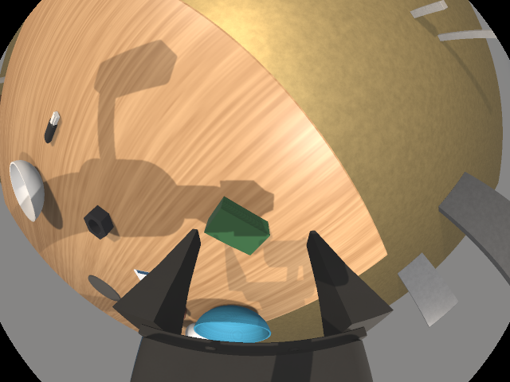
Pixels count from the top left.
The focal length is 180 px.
From where this photo was taken, how far away is the bowl at 232,329 in inches? No need to be exact.
11 inches
Alignment to the point at 217,34, two components please: lateral and vertical. Answer in inches. No need to be exact.
left 1 inch, up 6 inches
The coaster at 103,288 left of the gripper? (yes/no)
yes
Does the extended centerline of the gripper come within 1.5 inches of the block? (yes/no)
yes
I want to touch the point at 174,200. How should I move, in my own frame in inches? No need to be exact.
left 3 inches, up 0 inches, forward 2 inches
